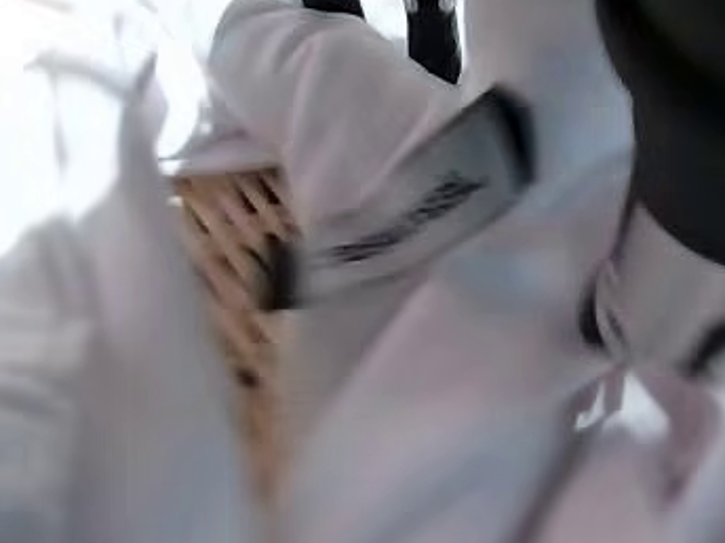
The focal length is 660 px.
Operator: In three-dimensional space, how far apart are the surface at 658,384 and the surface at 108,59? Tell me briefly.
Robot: Around 0.147 metres.
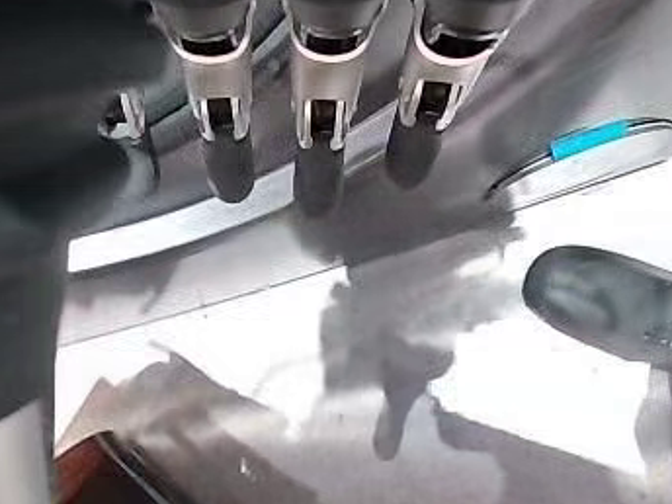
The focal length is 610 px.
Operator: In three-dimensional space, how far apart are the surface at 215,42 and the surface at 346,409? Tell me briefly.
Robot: Around 0.481 metres.
